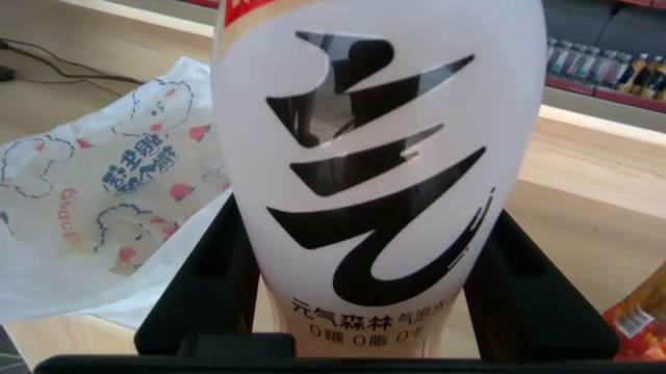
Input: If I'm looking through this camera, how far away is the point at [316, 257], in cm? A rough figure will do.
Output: 7 centimeters.
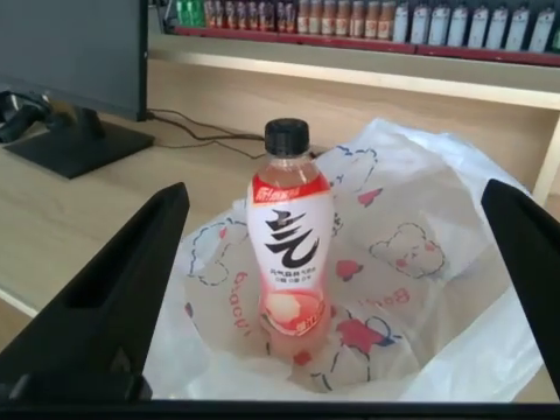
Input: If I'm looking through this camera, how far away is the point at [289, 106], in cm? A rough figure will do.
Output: 69 centimeters.
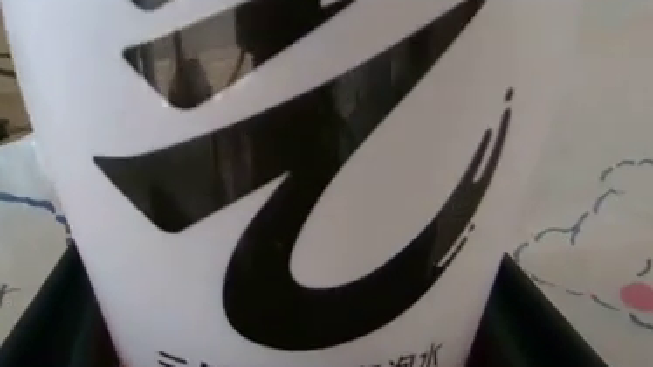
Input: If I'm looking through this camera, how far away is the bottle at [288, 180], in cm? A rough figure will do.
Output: 6 centimeters.
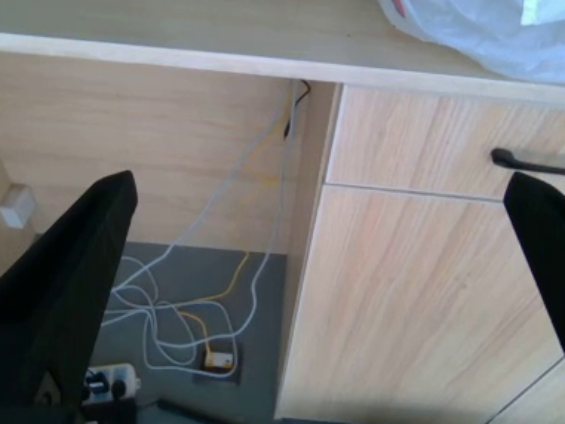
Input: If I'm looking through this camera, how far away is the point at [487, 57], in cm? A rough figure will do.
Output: 39 centimeters.
